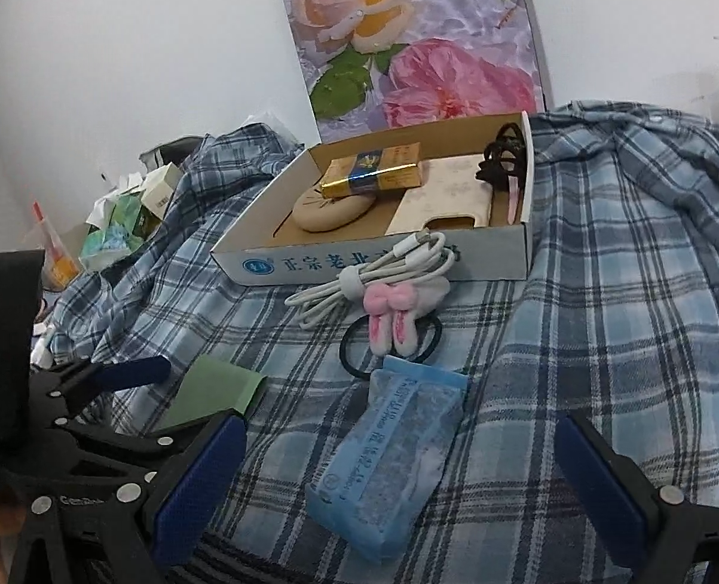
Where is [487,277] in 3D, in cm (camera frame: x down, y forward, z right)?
(-0.8, 19.7, 7.1)

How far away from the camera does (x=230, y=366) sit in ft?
0.708

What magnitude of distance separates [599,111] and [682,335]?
23.5 cm

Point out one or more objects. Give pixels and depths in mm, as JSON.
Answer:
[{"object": "blue packet", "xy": [393, 460], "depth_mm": 116}]

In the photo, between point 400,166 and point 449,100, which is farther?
point 449,100

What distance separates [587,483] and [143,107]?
900 mm

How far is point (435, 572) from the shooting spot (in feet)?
0.327

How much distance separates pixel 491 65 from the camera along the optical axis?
302 millimetres

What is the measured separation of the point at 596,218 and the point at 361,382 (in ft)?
0.598

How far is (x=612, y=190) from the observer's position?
0.213 metres

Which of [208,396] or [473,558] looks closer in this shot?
[473,558]

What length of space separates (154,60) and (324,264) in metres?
0.651

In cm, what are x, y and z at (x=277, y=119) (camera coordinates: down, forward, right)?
(-27.6, 53.5, -13.6)

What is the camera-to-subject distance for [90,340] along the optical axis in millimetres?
343

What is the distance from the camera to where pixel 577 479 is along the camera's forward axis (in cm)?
7.8

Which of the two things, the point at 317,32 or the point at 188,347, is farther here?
the point at 317,32

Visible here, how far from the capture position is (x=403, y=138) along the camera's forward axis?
336mm

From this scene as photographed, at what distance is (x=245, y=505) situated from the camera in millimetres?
150
